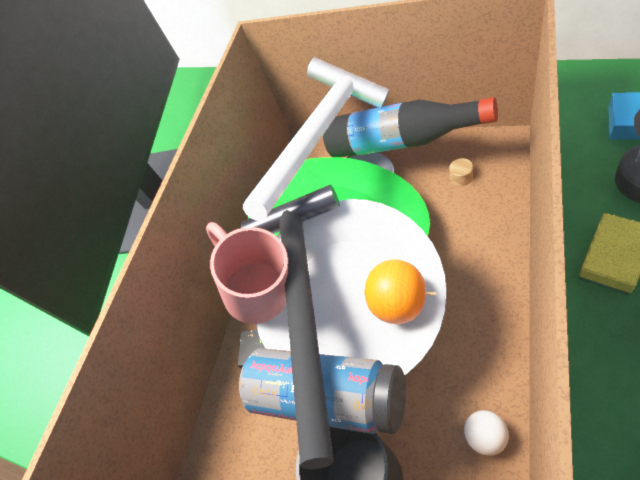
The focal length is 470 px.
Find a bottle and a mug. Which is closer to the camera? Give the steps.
Bottle: at (403, 125), depth ~ 61.7 cm
Mug: at (249, 272), depth ~ 52.3 cm
Depths: 52.3 < 61.7
Closer: mug
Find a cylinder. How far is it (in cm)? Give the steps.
Position in the image: (461, 172)
Endpoints: (461, 159), (461, 185)
Size in pixels = 185 - 159 = 26 px
Actual size ~ 3.7 cm
Distance from the camera = focal length * actual size / size in pixels = 470 * 3.7 / 26 = 66.9 cm
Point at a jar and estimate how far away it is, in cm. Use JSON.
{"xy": [345, 385], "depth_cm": 40.0}
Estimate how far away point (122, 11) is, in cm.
76.4
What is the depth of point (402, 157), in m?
0.738
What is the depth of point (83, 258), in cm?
62.4
